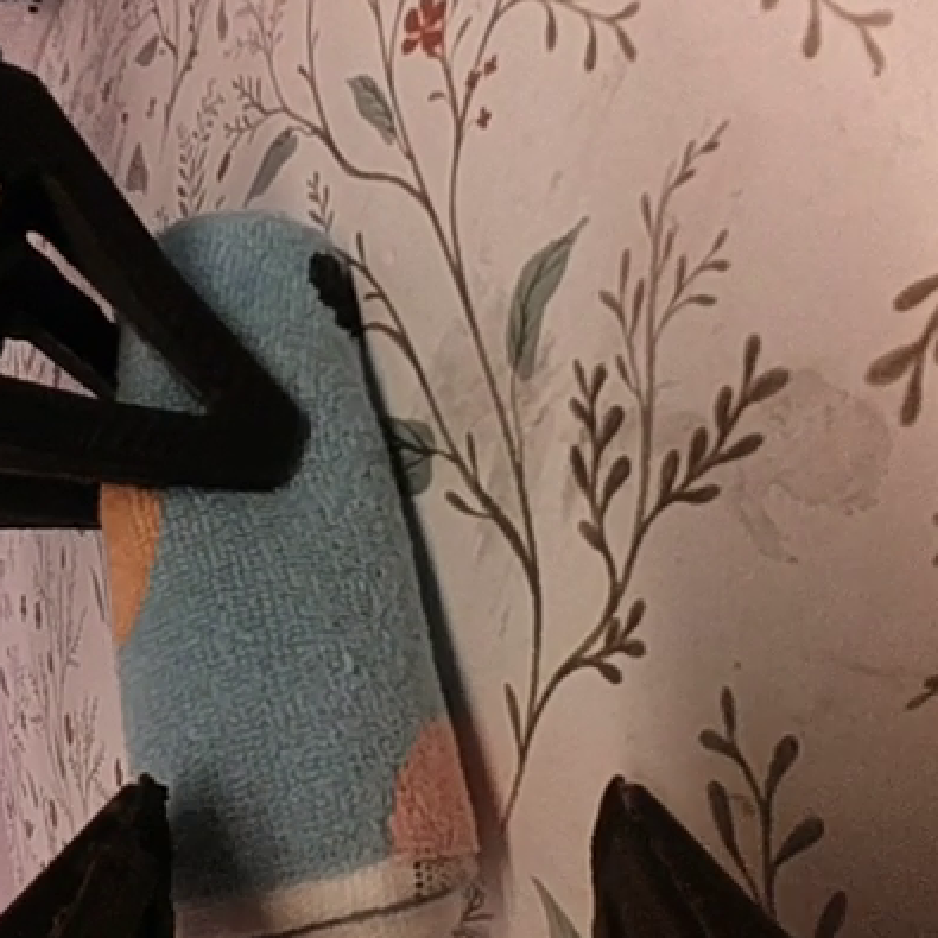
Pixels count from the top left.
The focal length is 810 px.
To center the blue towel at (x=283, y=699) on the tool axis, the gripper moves 1.4 cm left and 0.2 cm up.
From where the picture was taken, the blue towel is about 11.2 cm away.
